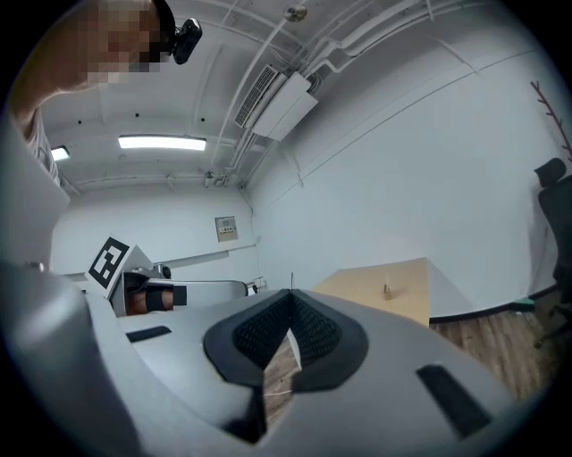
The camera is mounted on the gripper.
**Question:** Tell me which of the card holder at (388, 290) and point (263, 261) sits nearer to the lens.
[a] point (263, 261)
[b] the card holder at (388, 290)
**Answer:** [b]

**Question:** Tell me which of point (255, 218) and point (333, 258) sits nearer to the lens.
[a] point (255, 218)
[b] point (333, 258)
**Answer:** [b]

**Question:** Which is farther out, point (250, 105) or point (188, 177)?
[a] point (250, 105)
[b] point (188, 177)
**Answer:** [b]

**Question:** Given 2.2 metres, is point (331, 203) nearer the camera than that?
[a] Yes
[b] No
**Answer:** [a]

**Question:** how far point (263, 261) from the card holder at (388, 290)
[a] 1.79 metres
[b] 5.88 metres
[c] 3.95 metres
[d] 2.66 metres
**Answer:** [d]

**Question:** From where this photo was taken, how far away is point (174, 246)?
[a] 2.10 metres
[b] 4.03 metres
[c] 7.73 metres
[d] 1.09 metres
**Answer:** [a]

